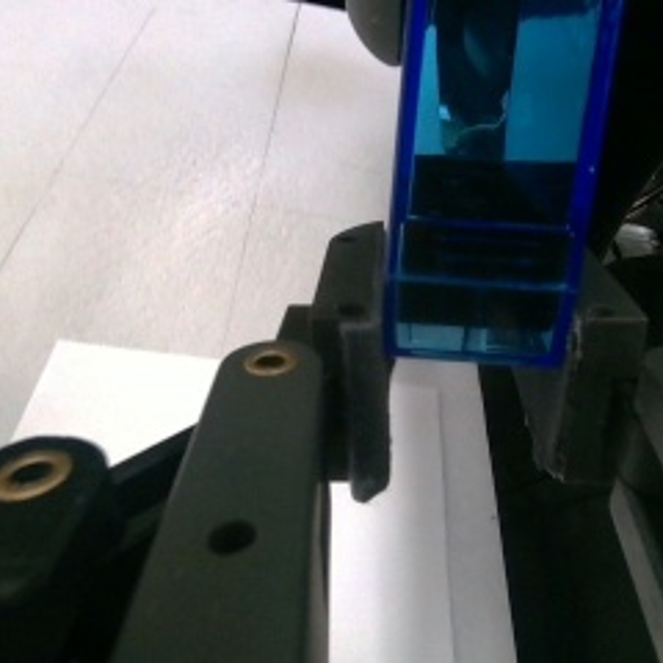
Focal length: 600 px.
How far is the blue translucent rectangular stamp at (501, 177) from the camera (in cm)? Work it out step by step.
Physical size ~ 3.0 cm
Edges: (395, 169), (593, 185)
Size in pixels = sqrt((593 - 395)**2 + (185 - 169)**2) = 199 px
Depth = focal length * physical size / size in pixels = 600 * 3.0 / 199 = 9.0 cm
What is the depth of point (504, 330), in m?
0.094
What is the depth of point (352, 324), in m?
0.085
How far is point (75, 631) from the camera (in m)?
0.058
